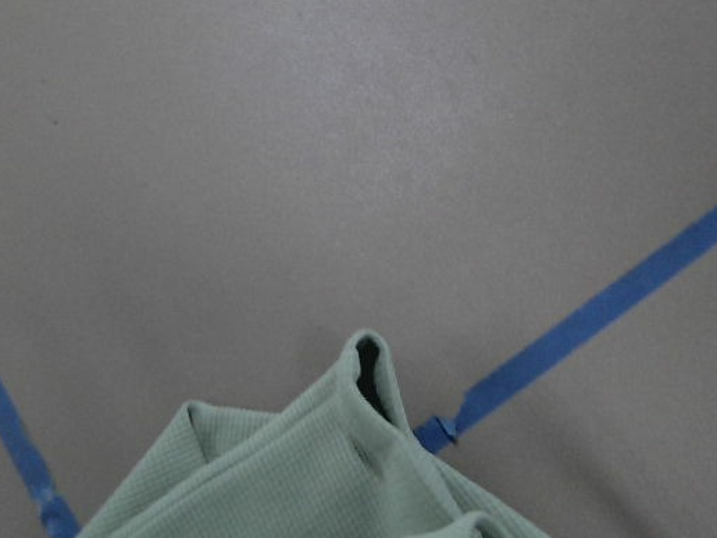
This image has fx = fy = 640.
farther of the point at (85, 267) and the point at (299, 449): The point at (85, 267).
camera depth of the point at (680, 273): 21.4 centimetres.
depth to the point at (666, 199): 22.1 centimetres.
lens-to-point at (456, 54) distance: 24.5 centimetres.
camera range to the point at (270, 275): 23.2 centimetres.
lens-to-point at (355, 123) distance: 24.3 centimetres.
